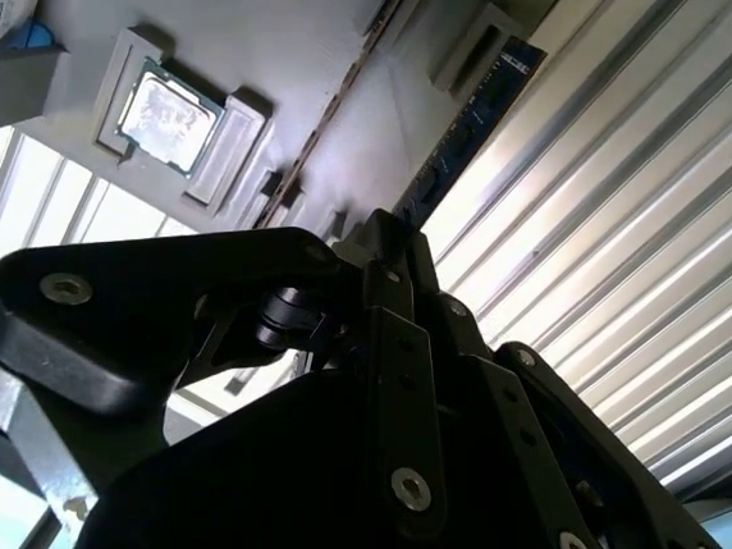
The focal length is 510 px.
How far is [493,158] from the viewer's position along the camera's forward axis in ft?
0.750

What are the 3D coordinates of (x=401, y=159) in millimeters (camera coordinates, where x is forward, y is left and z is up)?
(224, -16, 51)

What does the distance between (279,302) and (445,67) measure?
0.466 ft

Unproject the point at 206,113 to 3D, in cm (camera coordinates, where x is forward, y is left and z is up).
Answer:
(20.9, 6.6, 6.7)

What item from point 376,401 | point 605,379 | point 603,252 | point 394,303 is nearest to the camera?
point 376,401

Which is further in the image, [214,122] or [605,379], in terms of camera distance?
[605,379]

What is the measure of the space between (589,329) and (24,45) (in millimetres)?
292

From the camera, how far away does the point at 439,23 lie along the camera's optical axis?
0.197 meters

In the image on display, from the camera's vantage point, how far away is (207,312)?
0.297ft

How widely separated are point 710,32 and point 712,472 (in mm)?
263

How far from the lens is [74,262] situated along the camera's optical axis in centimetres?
7.7

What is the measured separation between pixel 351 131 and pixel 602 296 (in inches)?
6.06

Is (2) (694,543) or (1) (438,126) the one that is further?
(1) (438,126)

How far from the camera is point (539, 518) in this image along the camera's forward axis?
2.58 inches

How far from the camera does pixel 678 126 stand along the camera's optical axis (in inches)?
8.49

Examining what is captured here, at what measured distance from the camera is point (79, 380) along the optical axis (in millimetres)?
68

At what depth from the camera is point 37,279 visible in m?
0.071
